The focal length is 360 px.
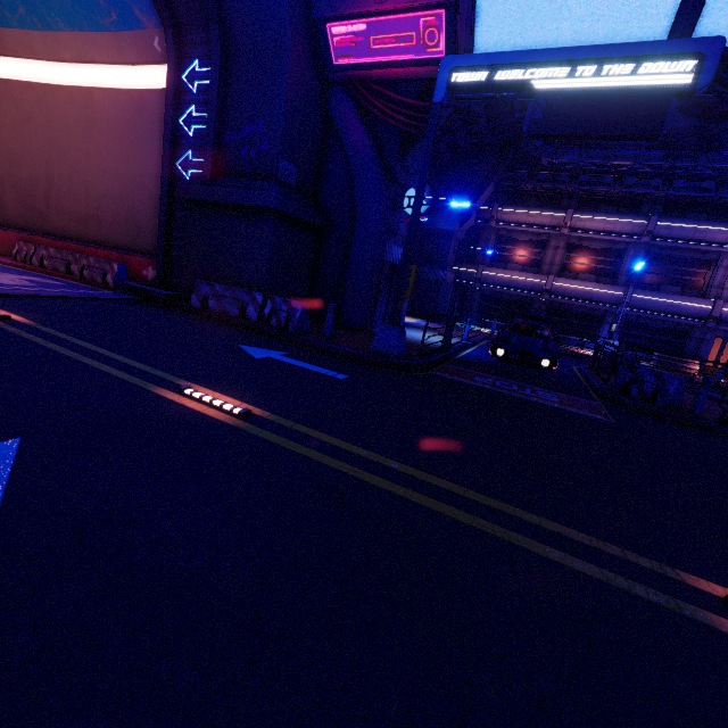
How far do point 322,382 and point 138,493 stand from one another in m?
4.17

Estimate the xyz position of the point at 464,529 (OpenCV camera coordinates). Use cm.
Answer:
(91, 150, 330)

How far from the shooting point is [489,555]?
302 centimetres

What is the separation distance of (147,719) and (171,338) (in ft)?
25.2

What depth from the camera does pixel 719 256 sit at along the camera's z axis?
76.5 ft

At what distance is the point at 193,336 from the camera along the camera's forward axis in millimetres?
8781

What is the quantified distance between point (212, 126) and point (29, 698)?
48.5 feet

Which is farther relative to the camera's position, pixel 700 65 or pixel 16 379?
pixel 700 65

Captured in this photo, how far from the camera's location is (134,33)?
526 inches

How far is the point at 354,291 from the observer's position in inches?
532

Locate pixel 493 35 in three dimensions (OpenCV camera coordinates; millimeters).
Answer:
(3500, -8896, 9867)

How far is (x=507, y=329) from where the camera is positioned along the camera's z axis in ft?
42.7

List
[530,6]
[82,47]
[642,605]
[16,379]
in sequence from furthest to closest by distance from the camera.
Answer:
[82,47] > [530,6] > [16,379] > [642,605]

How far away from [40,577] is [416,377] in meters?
7.51

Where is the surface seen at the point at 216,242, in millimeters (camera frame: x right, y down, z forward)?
(-5122, -4212, 12656)

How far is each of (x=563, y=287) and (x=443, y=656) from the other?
28.9 metres

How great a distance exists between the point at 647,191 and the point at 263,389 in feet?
87.7

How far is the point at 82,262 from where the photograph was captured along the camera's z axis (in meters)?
14.3

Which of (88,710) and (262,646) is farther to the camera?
(262,646)

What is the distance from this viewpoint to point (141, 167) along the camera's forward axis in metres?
14.9

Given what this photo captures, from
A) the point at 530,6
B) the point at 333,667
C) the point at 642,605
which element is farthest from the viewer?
the point at 530,6

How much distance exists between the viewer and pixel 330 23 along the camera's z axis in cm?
1126

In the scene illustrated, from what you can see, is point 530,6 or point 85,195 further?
point 85,195
